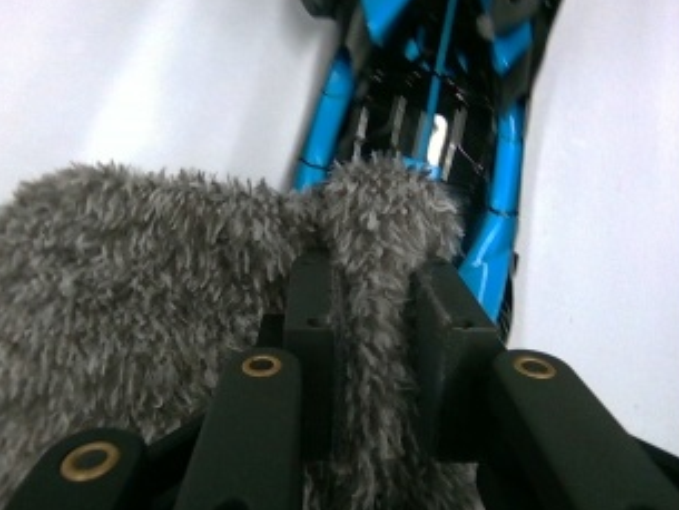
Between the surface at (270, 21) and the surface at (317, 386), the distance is 15cm.
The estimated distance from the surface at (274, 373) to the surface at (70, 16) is 18cm.
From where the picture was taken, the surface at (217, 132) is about 17cm away.
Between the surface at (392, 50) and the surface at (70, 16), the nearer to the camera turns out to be the surface at (392, 50).
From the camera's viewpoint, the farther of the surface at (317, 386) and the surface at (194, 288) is the surface at (194, 288).
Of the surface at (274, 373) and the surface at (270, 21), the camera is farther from the surface at (270, 21).
